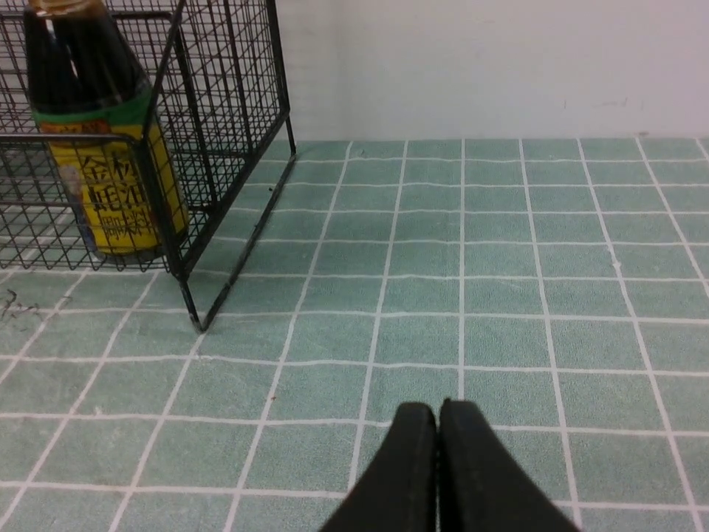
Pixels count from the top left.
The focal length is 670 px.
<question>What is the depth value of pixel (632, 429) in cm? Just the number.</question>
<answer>30.6</answer>
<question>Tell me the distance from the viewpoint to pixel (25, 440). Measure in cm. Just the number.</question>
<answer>33.8</answer>
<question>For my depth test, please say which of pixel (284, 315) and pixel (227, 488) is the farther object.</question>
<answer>pixel (284, 315)</answer>
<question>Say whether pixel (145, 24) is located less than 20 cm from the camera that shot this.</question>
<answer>No</answer>
